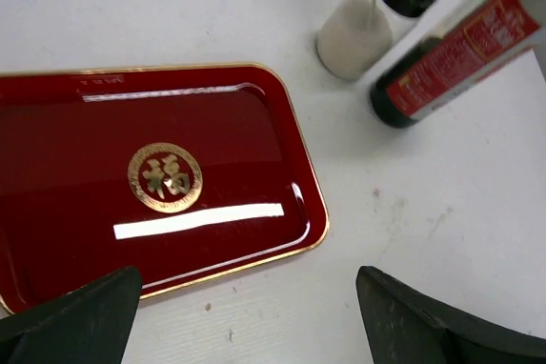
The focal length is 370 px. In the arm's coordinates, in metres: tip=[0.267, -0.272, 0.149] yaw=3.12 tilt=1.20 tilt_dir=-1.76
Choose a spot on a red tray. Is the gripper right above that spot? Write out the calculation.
Red tray: pixel (171, 171)
Going straight down, the gripper lands at: (177, 304)
Gap right in the picture ≈ -0.011 m
Gap up in the picture ≈ 0.101 m
Picture right, in the arm's axes = (cos(yaw), sin(yaw)) = (cos(3.12), sin(3.12)) = (-1.000, 0.022)
Picture up, in the arm's axes = (-sin(yaw), cos(yaw)) = (-0.022, -1.000)
Move = gap right × picture right + gap up × picture up = -0.011 × (-1.000, 0.022) + 0.101 × (-0.022, -1.000) = (0.009, -0.101) m
Target = tip + move = (0.267, -0.272) + (0.009, -0.101) = (0.276, -0.373) m
Length of the move = √(0.009² + (-0.101)²) = 0.101 m
Lined up (within 0.02 m)? 0.101 ≥ 0.02, so no
